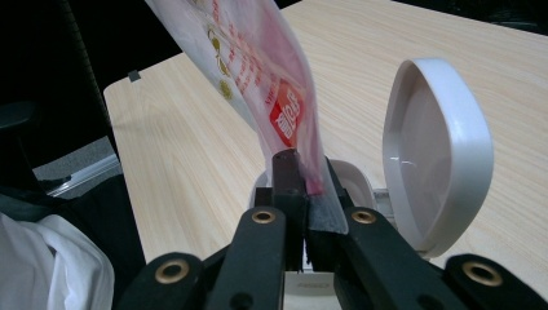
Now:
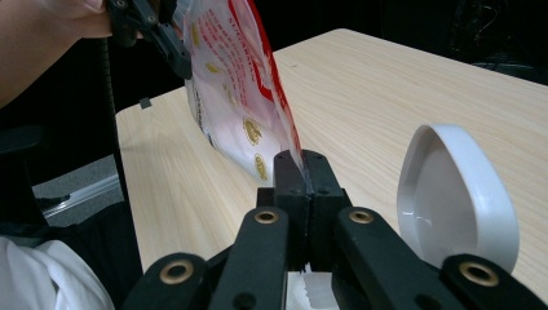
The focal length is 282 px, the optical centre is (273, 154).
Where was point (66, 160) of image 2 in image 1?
[63, 142]
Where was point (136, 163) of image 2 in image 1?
[128, 135]
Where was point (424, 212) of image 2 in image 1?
[409, 156]
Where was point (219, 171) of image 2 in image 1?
[211, 138]
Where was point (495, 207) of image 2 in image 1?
[471, 130]
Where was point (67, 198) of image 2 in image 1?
[69, 179]
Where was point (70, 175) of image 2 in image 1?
[69, 156]
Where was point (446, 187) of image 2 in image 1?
[429, 126]
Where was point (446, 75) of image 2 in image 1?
[443, 31]
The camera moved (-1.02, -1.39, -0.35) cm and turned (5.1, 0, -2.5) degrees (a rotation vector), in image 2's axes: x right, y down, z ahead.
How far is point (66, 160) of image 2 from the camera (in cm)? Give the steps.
Same point in image 1: (63, 142)
Lens distortion: small
With the camera's turn undone = (63, 142) rotated by (-5.1, 0, 2.5) degrees = (63, 158)
Shift in x = 63 - 66 = -3 px, too small to triangulate
Depth by eye: about 120.4 cm
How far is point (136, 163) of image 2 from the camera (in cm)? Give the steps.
Same point in image 1: (128, 135)
Lens distortion: small
With the camera's turn undone = (128, 135) rotated by (-5.1, 0, 2.5) degrees = (129, 154)
Shift in y = 154 - 163 = -9 px, too small to triangulate
Depth by eye: about 43.7 cm
